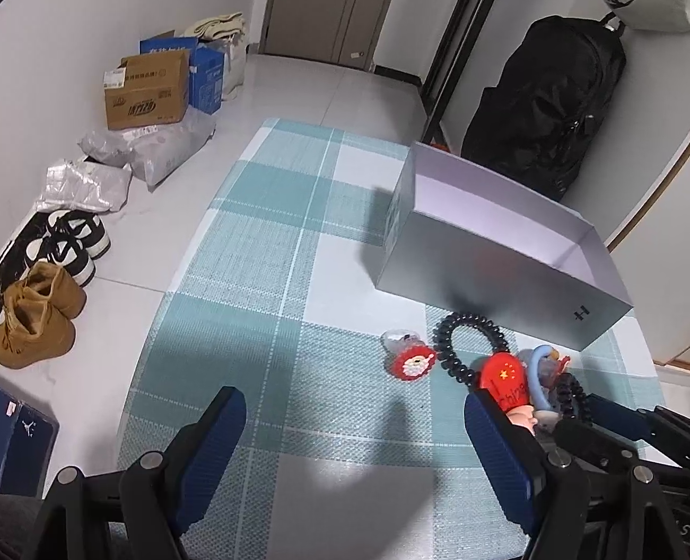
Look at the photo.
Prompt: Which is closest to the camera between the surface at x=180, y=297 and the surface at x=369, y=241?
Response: the surface at x=180, y=297

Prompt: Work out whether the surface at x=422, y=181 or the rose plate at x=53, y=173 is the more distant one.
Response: No rose plate in view, so I can't say.

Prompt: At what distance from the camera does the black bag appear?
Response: about 395 mm

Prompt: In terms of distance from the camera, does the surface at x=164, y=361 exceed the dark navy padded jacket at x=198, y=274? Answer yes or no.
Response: I can't spot any dark navy padded jacket.

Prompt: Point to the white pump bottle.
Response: I can't find the white pump bottle in this picture.

